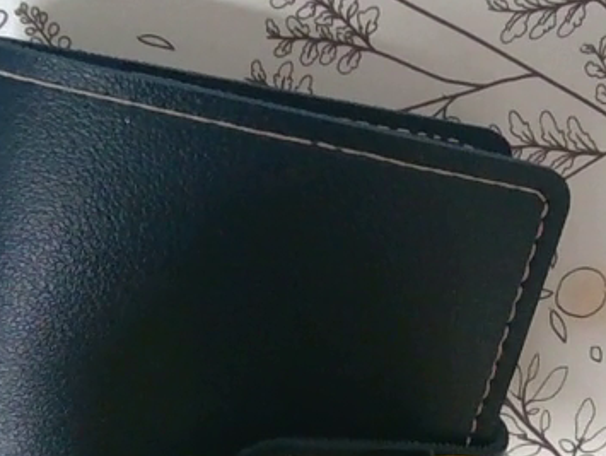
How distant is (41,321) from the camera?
0.083m

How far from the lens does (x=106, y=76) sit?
77 mm

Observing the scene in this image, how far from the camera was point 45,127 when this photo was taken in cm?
7.8

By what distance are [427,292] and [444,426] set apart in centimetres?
2.0

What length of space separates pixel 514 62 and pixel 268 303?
52 mm

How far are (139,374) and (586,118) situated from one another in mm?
76

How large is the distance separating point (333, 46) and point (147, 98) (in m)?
0.031

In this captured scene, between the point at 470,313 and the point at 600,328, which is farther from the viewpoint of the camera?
the point at 600,328

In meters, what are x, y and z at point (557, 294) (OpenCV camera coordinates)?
(0.042, 0.011, 0.109)

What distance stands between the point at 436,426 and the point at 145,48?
0.066 m

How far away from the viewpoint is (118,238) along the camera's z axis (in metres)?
0.081

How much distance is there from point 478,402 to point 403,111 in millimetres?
41

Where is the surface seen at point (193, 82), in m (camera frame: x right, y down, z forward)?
(-0.014, -0.019, 0.089)

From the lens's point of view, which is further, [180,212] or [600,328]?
[600,328]

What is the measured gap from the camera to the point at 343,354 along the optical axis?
3.42 inches

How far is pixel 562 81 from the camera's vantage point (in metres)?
0.100

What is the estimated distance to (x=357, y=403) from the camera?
0.089 metres

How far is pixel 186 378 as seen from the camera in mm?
86

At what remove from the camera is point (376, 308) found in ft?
0.281

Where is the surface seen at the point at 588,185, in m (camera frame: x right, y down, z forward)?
(0.045, -0.007, 0.105)
